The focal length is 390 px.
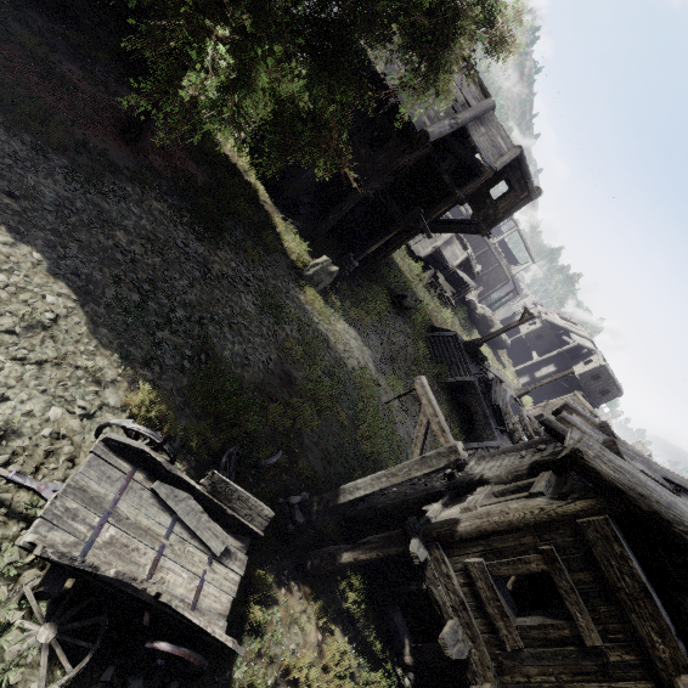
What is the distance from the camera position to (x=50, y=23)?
11.2 m

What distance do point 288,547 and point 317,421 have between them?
12.6ft

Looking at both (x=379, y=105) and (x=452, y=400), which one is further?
(x=452, y=400)

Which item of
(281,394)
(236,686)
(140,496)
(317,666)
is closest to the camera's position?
(140,496)

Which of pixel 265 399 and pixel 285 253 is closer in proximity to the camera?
pixel 265 399

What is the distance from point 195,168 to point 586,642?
51.5 ft

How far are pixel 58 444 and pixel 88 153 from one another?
7.58 metres

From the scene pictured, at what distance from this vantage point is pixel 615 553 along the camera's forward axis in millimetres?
5536

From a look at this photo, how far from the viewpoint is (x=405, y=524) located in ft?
23.4

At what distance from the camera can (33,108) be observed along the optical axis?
8215mm

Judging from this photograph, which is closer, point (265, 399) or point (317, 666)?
point (317, 666)

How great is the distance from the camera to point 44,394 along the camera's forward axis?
5.75 metres

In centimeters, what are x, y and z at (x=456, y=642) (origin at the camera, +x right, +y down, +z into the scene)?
(182, 485, 636)

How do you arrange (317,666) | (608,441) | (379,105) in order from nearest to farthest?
(317,666)
(608,441)
(379,105)

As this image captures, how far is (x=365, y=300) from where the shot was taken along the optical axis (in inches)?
818

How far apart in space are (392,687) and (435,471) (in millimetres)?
5315

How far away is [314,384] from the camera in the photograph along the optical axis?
38.9 ft

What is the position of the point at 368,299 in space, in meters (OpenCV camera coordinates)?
(1.31, -2.39, 20.97)

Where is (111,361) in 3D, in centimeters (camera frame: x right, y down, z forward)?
(-425, 32, 698)

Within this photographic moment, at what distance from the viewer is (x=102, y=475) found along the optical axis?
16.4 feet

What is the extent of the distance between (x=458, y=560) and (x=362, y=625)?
3.77 meters

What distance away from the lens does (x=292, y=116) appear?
6794mm

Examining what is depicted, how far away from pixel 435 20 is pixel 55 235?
779cm
